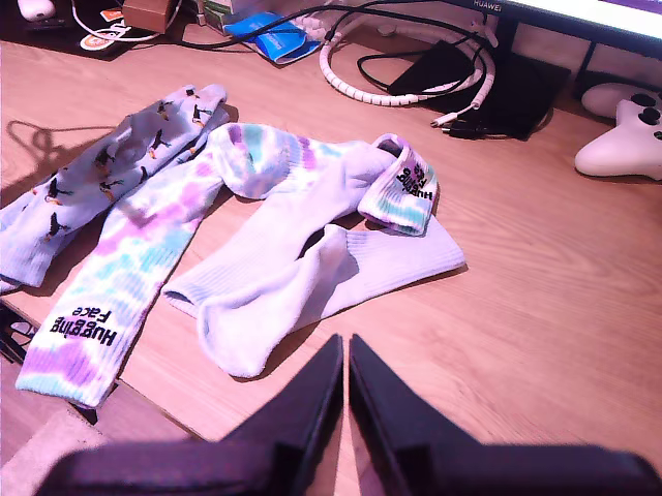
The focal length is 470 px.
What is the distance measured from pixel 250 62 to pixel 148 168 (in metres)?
0.26

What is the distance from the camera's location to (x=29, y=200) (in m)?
0.40

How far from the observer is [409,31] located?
679 millimetres

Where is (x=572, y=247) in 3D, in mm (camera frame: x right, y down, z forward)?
(210, -3, 422)

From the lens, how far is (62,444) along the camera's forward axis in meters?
1.02

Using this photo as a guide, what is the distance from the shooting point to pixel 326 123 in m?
0.55

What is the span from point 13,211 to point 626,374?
50.1 centimetres

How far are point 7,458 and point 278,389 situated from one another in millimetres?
1006

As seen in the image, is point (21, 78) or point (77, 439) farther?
point (77, 439)

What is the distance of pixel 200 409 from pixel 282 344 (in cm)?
7.3

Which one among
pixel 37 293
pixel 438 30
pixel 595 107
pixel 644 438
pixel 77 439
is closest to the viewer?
pixel 644 438

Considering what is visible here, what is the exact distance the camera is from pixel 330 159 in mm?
481

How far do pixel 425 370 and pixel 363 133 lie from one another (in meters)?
0.29

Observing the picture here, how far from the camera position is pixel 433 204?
0.46 m

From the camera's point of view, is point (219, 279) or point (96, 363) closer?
point (96, 363)

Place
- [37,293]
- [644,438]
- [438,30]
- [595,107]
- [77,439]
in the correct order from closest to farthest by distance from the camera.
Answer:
[644,438], [37,293], [595,107], [438,30], [77,439]

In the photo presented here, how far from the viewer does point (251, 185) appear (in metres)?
0.44

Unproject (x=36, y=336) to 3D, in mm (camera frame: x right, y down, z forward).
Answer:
(-225, 64, 350)

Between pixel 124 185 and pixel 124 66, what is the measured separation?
0.924 feet

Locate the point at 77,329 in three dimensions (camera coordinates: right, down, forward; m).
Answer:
(-0.192, 0.058, 0.345)

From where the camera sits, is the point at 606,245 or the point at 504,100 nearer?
the point at 606,245

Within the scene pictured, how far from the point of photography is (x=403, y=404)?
91mm

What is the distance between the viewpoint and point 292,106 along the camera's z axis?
0.57 meters
